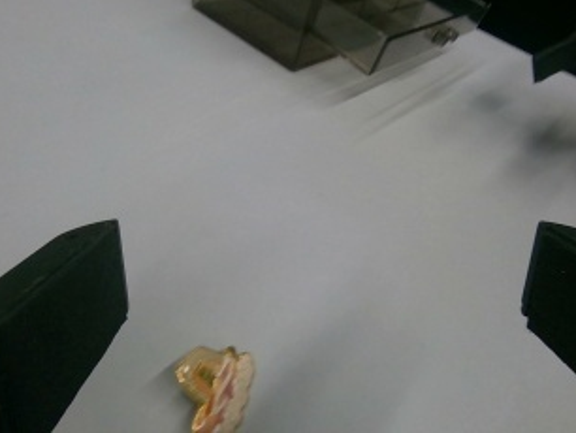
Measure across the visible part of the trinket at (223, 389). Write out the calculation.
True size ≈ 2.6 cm
Edge pixels: (183, 389), (249, 389)
Size in pixels = 249 - 183 = 66 px
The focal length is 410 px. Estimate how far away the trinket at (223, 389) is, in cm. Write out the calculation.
Distance from the camera = focal length * true size / size in pixels = 410 * 2.6 / 66 = 16.2 cm
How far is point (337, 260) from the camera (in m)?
0.225
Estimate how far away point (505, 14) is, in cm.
56.6
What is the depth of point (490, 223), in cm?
28.0
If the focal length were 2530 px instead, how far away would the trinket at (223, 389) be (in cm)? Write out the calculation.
Distance from the camera = focal length * true size / size in pixels = 2530 * 2.6 / 66 = 99.7 cm
